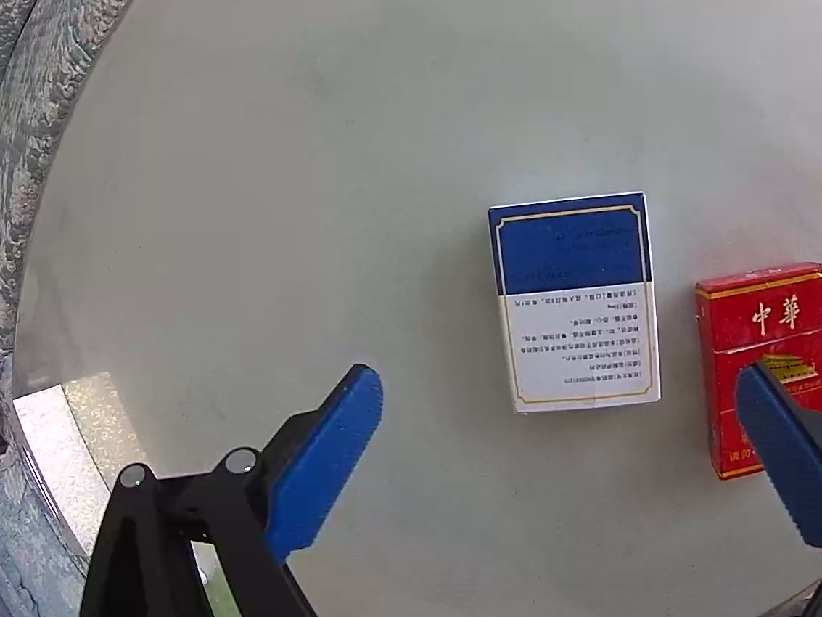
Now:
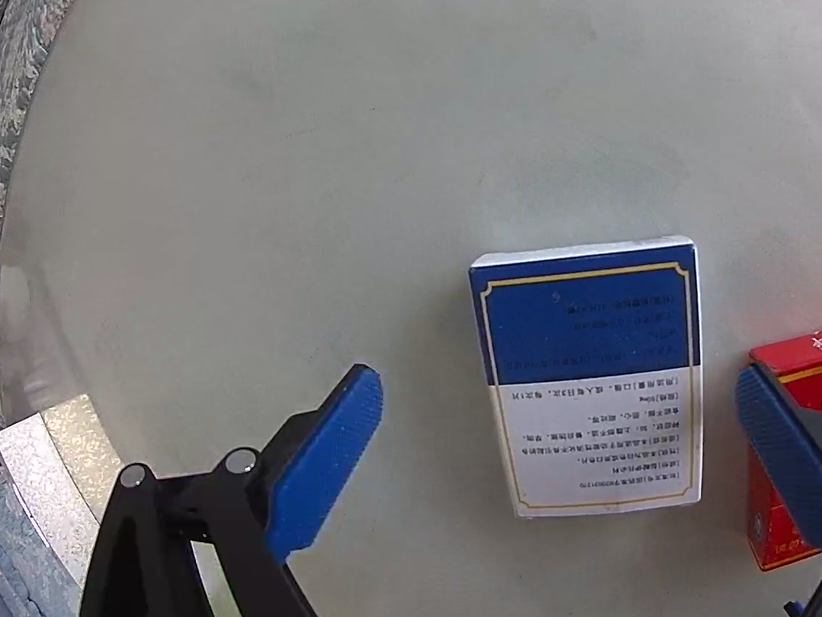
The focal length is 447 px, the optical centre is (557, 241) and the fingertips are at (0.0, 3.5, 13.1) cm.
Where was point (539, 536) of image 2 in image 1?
[532, 436]
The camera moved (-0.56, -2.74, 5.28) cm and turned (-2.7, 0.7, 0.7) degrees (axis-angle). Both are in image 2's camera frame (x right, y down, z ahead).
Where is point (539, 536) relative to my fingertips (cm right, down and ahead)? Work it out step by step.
In image 1: (532, 436)
Lens distortion: too large to triangulate
Estimated depth ≈ 14.9 cm
Right of the camera ≈ -0.7 cm
Down from the camera ≈ 11.7 cm
Offset = (right, down, depth) − fingertips = (-0.7, 11.7, 14.9) − (0.0, 3.5, 13.1) = (-0.7, 8.2, 1.8) cm
Between the fingers? no
